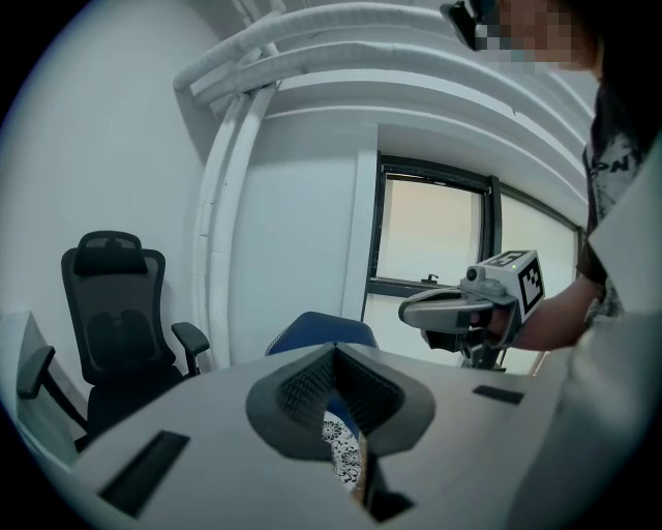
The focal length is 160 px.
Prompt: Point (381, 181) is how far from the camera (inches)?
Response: about 37.1 in

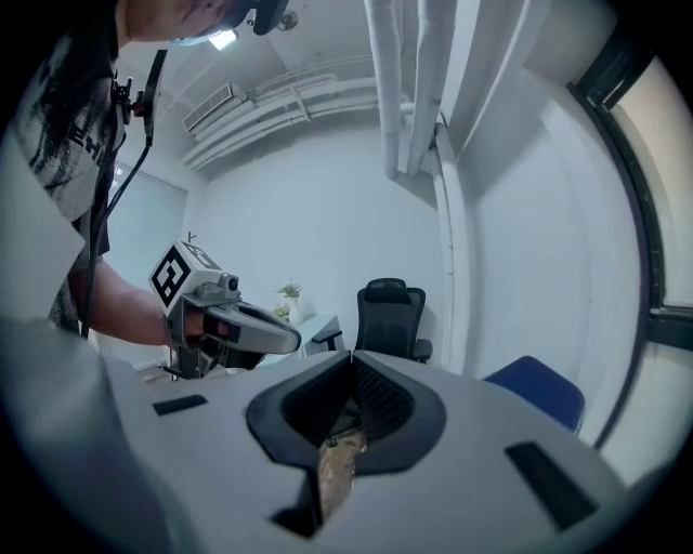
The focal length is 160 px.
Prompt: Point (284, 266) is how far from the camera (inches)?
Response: about 63.2 in

